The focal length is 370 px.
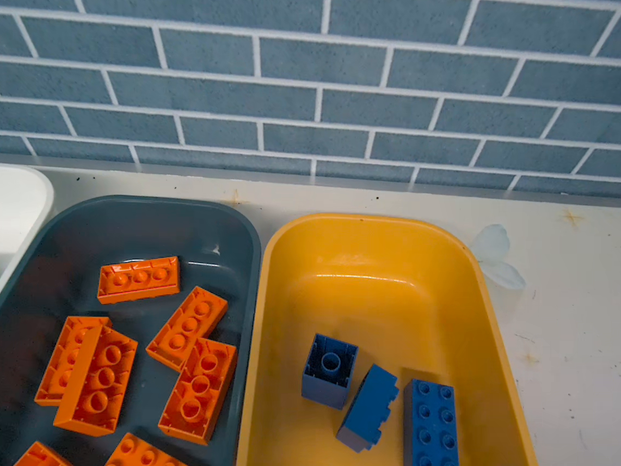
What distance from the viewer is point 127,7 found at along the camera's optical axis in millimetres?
351

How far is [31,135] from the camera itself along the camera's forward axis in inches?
17.50

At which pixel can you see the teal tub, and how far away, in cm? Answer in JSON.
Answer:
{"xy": [149, 229], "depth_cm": 31.8}

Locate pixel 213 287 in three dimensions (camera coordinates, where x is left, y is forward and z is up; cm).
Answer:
(8.6, 32.4, -4.8)

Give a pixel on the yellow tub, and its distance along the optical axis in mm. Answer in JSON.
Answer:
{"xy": [369, 302], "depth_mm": 327}

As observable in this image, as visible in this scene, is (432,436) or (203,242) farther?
(203,242)

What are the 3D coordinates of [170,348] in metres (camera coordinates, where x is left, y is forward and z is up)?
(0.108, 0.274, -0.085)

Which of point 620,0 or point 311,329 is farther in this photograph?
point 620,0

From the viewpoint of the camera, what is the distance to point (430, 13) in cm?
34.8

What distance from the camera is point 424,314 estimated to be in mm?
323

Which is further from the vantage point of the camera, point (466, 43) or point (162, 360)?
point (466, 43)

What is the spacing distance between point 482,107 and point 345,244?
21.5 centimetres

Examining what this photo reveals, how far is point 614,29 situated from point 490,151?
0.14 metres

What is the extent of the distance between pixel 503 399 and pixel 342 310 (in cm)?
13.9

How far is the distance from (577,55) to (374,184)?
218 mm

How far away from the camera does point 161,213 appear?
1.019 feet

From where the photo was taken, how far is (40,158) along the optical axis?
1.482ft

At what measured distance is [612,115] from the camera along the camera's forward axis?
1.335 feet

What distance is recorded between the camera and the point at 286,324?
12.04 inches
